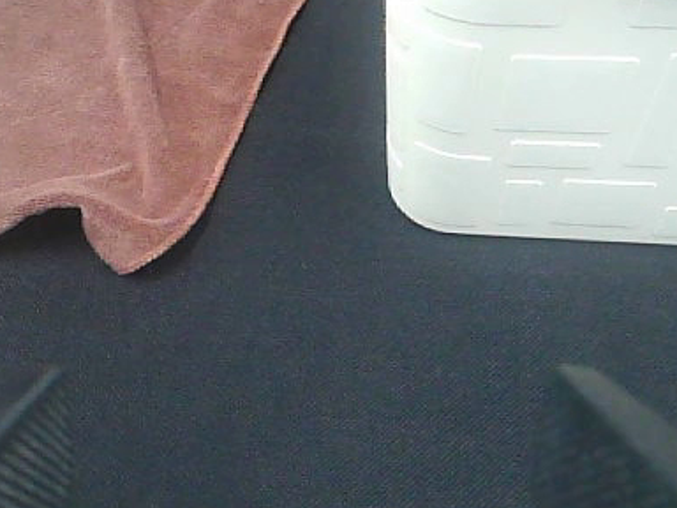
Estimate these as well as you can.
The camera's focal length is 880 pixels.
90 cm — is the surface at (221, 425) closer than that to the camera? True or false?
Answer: true
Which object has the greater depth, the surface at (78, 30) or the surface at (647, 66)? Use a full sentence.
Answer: Of the surface at (78, 30) and the surface at (647, 66), the more distant from the viewpoint is the surface at (78, 30).
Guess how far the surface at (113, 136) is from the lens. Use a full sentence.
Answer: Along the camera's viewing axis, the surface at (113, 136) is 47.9 cm out.
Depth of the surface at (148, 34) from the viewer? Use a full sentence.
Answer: The depth of the surface at (148, 34) is 53.2 cm.
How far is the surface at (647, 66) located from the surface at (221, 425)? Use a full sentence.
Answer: The distance of the surface at (647, 66) from the surface at (221, 425) is about 22.8 cm.
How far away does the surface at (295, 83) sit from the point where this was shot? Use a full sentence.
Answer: From the viewpoint of this photo, the surface at (295, 83) is 51.2 cm away.
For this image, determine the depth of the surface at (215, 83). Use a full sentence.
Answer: The distance between the lens and the surface at (215, 83) is 51.0 cm.
